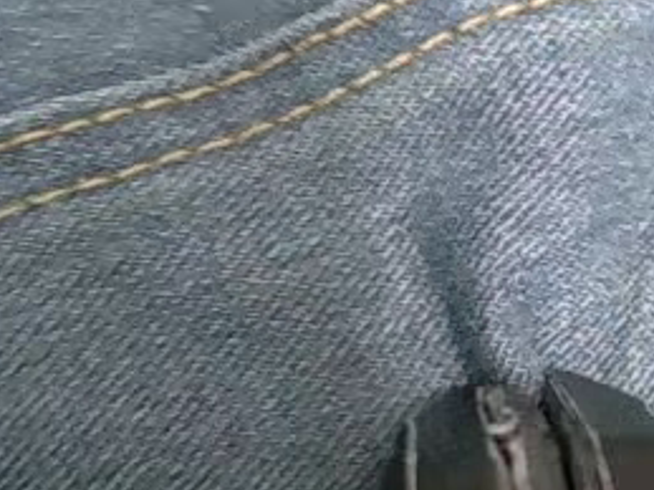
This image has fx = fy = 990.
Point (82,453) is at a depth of 9.3 cm.
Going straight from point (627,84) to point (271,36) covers 3.9 cm.
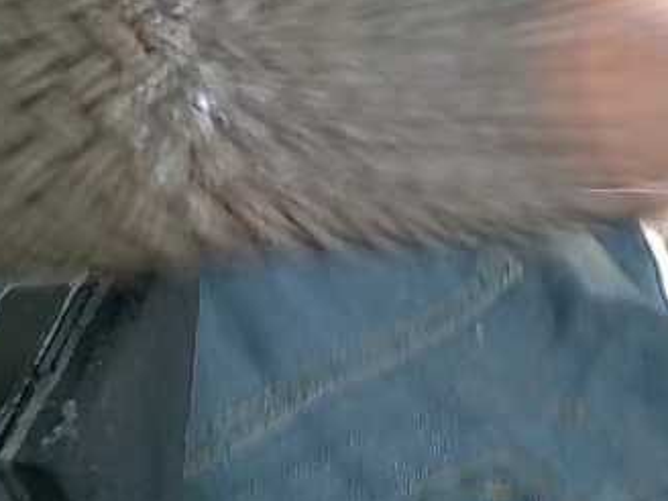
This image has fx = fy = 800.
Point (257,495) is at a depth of 16.4 cm.
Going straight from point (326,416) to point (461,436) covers 4.2 cm.
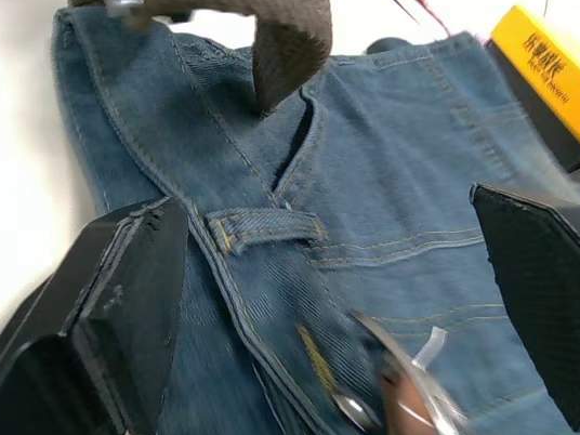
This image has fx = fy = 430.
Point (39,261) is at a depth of 10.7 cm.
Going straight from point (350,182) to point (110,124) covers 10.1 cm.
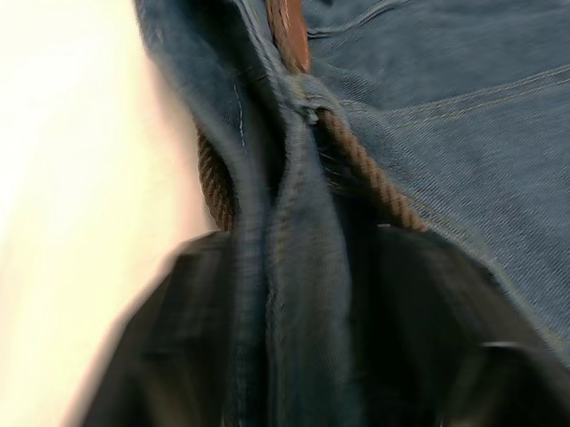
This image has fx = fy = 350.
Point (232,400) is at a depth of 6.9 cm.
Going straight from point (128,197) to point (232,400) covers 9.4 cm.
